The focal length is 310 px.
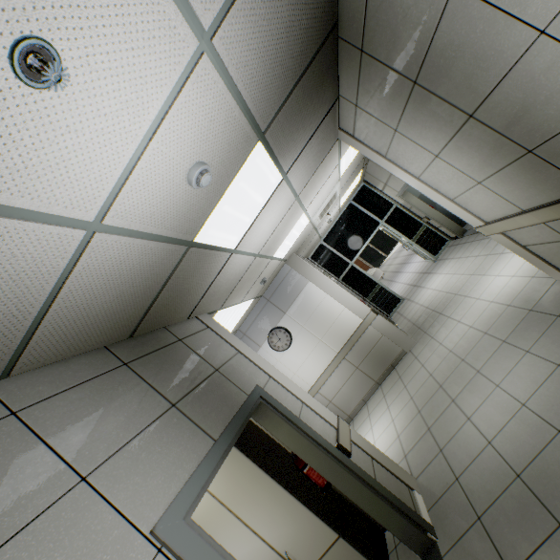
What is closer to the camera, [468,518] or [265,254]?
[468,518]

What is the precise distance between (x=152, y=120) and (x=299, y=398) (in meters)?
3.18

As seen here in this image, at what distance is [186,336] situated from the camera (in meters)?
3.29

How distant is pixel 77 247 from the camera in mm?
1528

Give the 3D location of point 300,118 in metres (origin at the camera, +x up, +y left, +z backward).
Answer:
(1.45, -0.19, -2.73)

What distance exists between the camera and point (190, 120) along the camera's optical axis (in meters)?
1.61

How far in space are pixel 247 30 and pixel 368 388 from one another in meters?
6.71

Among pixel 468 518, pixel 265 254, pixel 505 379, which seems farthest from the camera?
pixel 265 254

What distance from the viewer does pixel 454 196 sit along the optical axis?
3570 millimetres

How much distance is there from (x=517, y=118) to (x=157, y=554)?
10.5 ft

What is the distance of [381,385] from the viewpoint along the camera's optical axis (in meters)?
6.61

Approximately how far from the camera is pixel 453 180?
3.24 meters

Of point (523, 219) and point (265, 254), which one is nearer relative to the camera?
point (523, 219)

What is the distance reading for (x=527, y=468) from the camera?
2.50m

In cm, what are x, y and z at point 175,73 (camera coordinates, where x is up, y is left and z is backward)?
(91, 46, -134)

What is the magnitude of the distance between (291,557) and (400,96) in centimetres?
453

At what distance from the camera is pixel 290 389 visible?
12.0ft

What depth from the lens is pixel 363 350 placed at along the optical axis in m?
6.74

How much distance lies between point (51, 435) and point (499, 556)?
10.3ft

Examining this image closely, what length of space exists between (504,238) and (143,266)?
3.96m

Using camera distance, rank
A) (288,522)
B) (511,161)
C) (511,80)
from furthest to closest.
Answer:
1. (288,522)
2. (511,161)
3. (511,80)

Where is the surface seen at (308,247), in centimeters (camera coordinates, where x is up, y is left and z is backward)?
(92, -79, -854)
